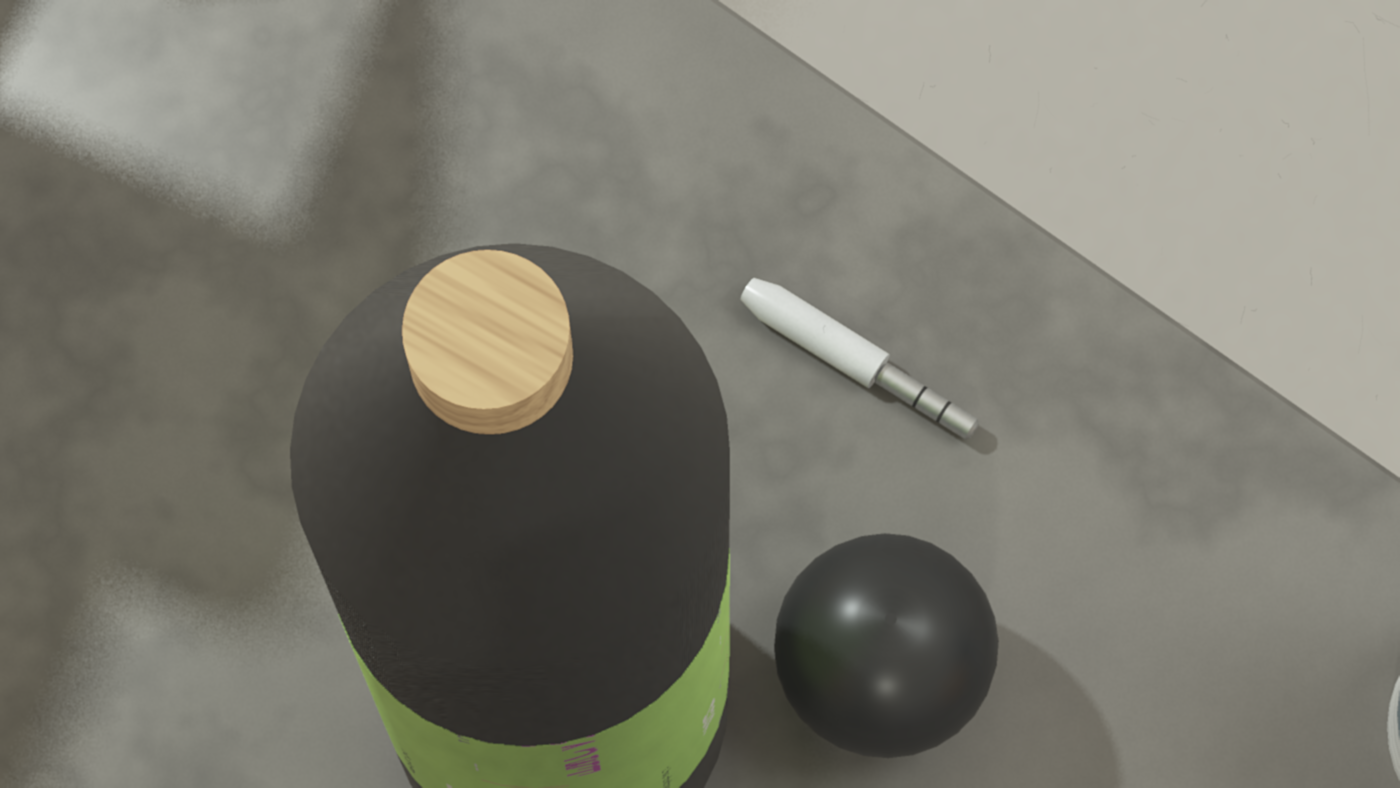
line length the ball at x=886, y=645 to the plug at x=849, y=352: 0.10 m.
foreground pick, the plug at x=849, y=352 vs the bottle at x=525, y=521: The bottle.
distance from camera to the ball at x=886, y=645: 0.91 m.
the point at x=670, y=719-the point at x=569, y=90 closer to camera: The point at x=670, y=719.
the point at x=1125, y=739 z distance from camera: 0.96 m.
